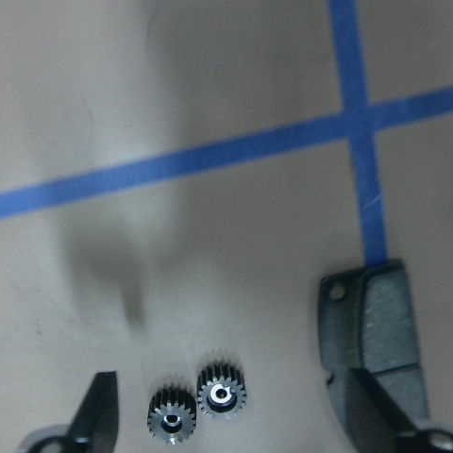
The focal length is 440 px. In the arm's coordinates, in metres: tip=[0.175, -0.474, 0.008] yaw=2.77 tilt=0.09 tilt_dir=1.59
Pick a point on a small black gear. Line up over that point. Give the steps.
Small black gear: pixel (171, 414)
Going straight down, the gripper lands at: (222, 344)
Offset right in the picture: about -0.023 m
Offset up in the picture: about -0.031 m
Picture right, in the arm's axes = (cos(yaw), sin(yaw)) = (cos(2.77), sin(2.77)) = (-0.932, 0.363)
Picture up, in the arm's axes = (-sin(yaw), cos(yaw)) = (-0.363, -0.932)
Move = offset right * picture right + offset up * picture up = -0.023 * (-0.932, 0.363) + (-0.031) * (-0.363, -0.932) = (0.033, 0.021) m
New position = tip + move = (0.175, -0.474) + (0.033, 0.021) = (0.208, -0.453) m
Length of the move = sqrt(0.033^2 + 0.021^2) = 0.039 m
Lined up to begin with (within 0.02 m)? 0.039 >= 0.02, so no
